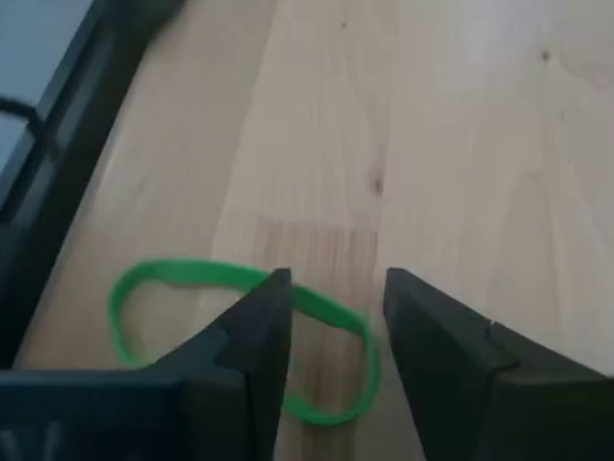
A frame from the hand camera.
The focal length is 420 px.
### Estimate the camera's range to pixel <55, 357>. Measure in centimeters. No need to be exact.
11 cm

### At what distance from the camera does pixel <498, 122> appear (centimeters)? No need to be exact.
13 cm

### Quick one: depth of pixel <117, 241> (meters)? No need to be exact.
0.12 m

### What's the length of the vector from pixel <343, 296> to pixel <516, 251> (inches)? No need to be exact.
2 in

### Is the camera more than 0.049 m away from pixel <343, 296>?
yes

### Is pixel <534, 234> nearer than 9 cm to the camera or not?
no

